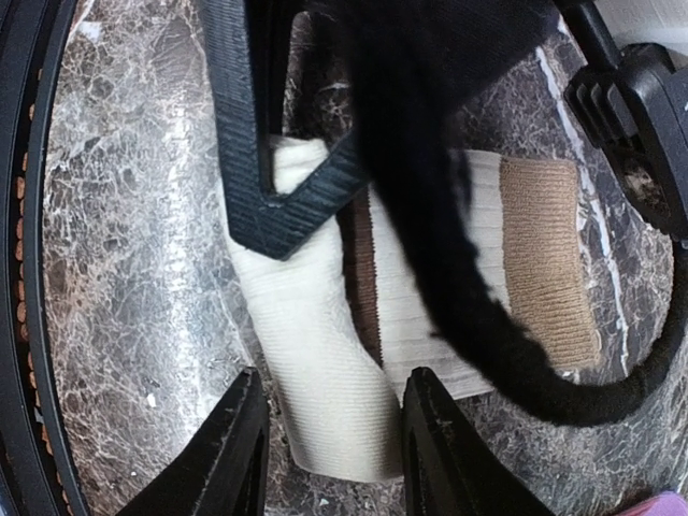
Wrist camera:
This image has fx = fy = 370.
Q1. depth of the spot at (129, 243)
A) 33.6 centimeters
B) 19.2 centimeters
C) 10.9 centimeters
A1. C

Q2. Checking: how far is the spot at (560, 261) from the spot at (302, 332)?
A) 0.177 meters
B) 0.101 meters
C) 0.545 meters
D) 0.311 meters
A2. B

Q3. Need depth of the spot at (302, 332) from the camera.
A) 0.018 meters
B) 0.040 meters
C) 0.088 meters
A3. C

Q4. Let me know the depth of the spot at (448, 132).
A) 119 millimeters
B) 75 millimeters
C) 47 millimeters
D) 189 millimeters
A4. A

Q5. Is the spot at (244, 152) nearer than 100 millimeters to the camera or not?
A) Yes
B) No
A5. A

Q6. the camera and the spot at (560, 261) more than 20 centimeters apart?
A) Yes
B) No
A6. B

